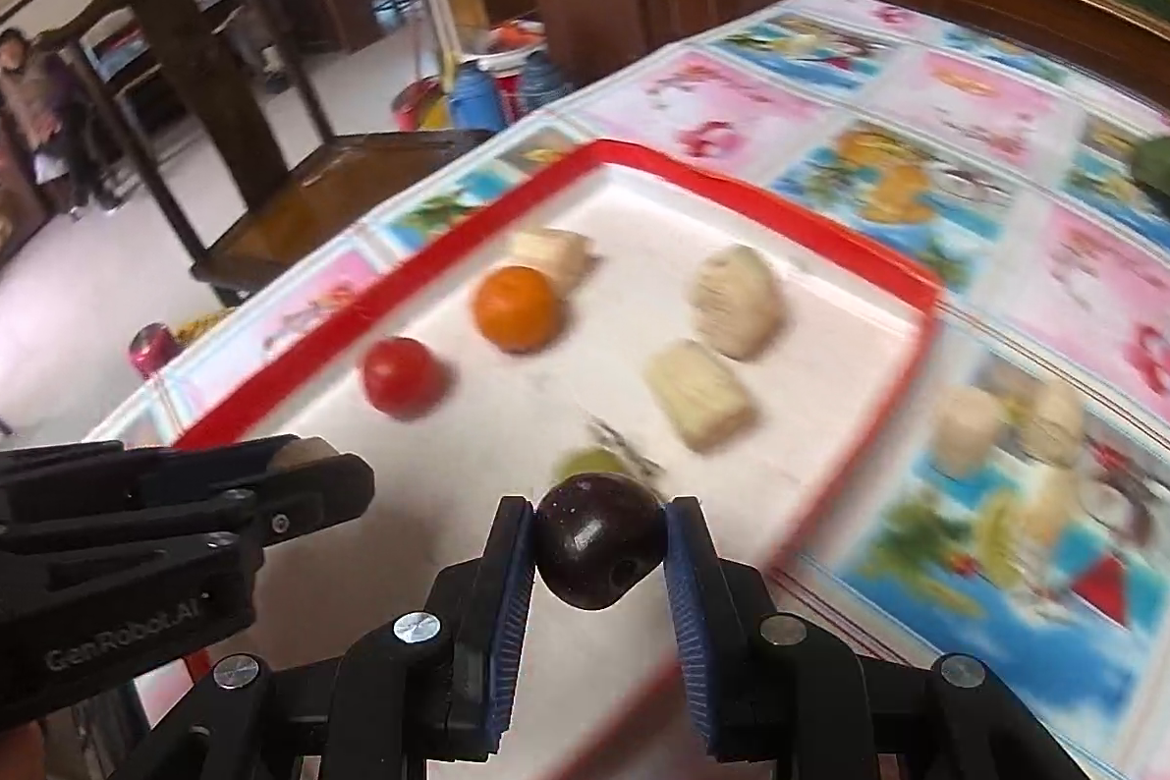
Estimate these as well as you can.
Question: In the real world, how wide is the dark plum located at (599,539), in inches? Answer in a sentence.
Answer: For the dark plum located at (599,539), the width is 1.1 in.

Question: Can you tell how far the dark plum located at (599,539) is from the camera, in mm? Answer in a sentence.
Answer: Relative to the camera, the dark plum located at (599,539) sits at a depth of 109 mm.

